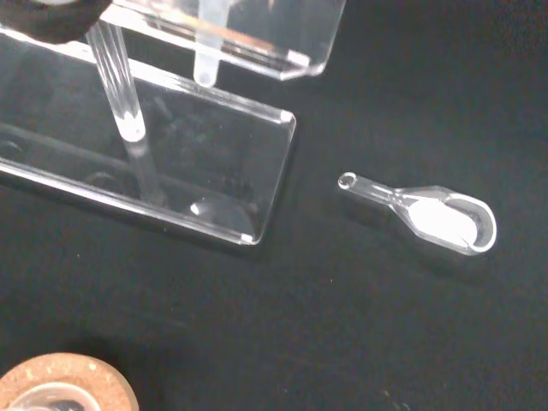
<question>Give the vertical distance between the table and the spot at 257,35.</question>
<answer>18.3 cm.</answer>
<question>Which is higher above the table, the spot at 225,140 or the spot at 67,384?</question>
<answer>The spot at 67,384.</answer>
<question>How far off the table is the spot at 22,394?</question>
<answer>2.9 cm.</answer>
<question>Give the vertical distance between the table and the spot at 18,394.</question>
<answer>2.9 cm.</answer>
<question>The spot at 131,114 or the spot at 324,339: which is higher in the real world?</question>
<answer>The spot at 131,114.</answer>
